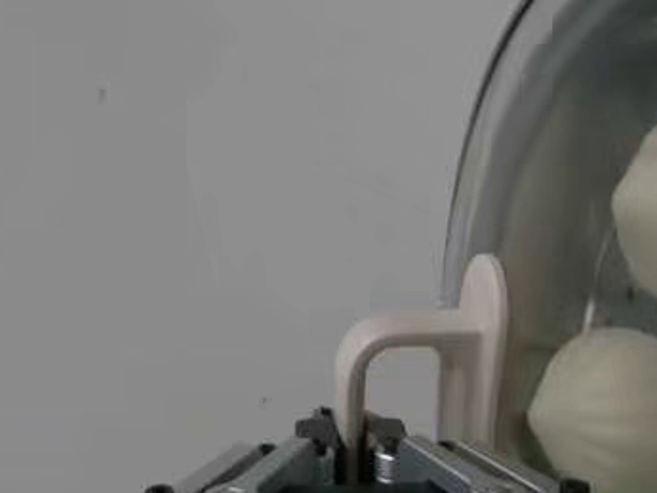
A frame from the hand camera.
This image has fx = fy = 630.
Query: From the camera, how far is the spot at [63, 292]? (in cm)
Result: about 47.4 centimeters
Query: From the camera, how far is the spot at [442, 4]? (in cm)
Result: about 49.0 centimeters
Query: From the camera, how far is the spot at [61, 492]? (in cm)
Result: about 47.8 centimeters
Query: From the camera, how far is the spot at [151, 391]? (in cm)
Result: about 48.2 centimeters
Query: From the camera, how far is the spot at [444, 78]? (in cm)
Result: about 49.3 centimeters
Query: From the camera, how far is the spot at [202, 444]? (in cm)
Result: about 48.7 centimeters
